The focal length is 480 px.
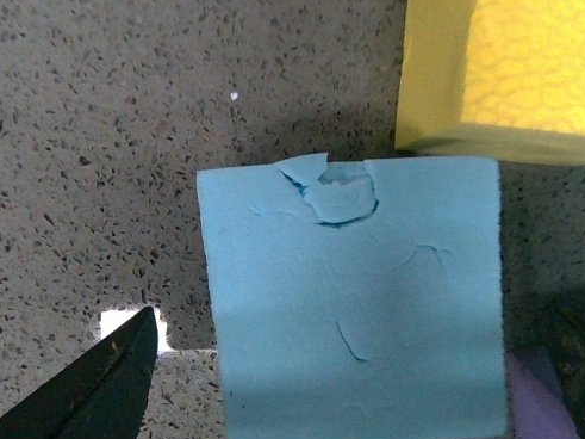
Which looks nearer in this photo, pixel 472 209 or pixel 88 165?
pixel 472 209

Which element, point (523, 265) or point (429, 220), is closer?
point (429, 220)

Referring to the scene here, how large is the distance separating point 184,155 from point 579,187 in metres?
0.12

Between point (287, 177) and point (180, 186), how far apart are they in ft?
0.21

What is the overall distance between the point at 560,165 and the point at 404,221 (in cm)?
8.1

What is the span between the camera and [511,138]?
9.8 centimetres

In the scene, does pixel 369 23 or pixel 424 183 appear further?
pixel 369 23

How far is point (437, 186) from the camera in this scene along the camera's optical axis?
0.299ft

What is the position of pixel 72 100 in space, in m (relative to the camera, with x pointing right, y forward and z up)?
(-0.068, 0.146, 0.037)

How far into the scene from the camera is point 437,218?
0.09 meters

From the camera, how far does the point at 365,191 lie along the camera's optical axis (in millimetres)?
92

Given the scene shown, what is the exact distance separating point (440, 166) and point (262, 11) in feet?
0.28

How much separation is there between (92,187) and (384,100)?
94 millimetres

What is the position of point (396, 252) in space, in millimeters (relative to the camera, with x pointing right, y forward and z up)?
(20, 92, -6)

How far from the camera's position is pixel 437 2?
0.349 feet

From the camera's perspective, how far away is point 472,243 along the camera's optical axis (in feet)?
0.30

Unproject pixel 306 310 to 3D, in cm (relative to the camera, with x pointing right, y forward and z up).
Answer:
(0.3, 9.3, -1.8)

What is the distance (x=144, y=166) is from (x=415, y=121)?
82 mm

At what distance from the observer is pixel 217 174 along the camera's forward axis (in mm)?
92

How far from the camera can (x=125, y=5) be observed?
14.4 cm

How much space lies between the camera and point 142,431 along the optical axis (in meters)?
0.15
